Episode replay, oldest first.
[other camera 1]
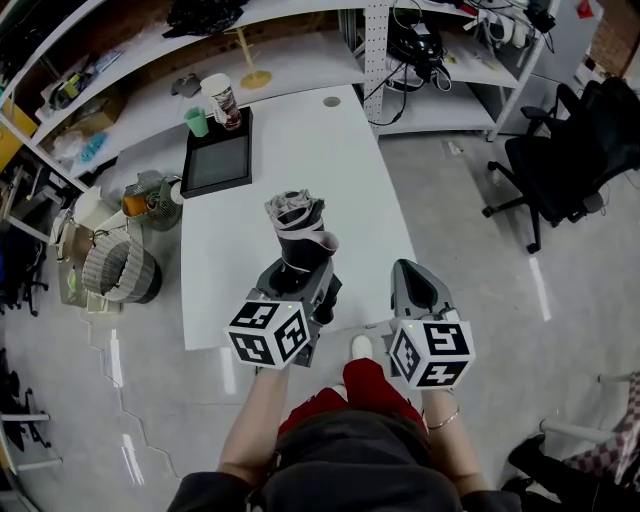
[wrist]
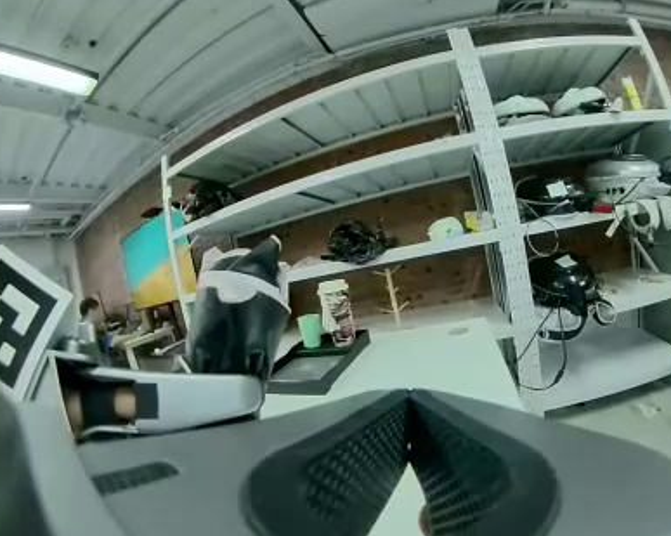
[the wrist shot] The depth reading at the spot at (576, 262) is 0.8 m.
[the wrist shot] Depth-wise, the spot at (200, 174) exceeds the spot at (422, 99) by 0.5 m.
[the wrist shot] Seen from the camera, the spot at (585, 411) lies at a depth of 0.8 m.
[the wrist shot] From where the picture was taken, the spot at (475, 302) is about 1.4 m away.
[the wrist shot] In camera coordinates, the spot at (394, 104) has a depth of 1.3 m.
